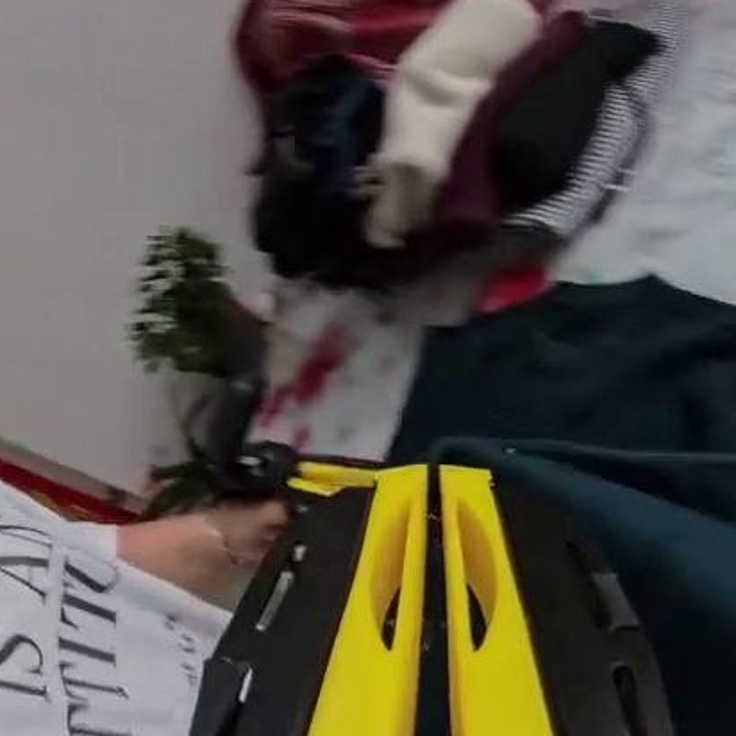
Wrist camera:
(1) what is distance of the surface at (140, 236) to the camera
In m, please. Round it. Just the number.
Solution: 1.5
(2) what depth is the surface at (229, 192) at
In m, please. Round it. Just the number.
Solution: 1.5
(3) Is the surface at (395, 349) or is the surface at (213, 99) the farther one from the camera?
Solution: surface at (213, 99)
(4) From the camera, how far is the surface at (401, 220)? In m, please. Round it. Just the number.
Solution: 0.7
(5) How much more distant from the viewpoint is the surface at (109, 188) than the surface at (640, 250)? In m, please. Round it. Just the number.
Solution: 1.0
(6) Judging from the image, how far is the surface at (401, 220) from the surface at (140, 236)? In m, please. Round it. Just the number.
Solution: 1.1
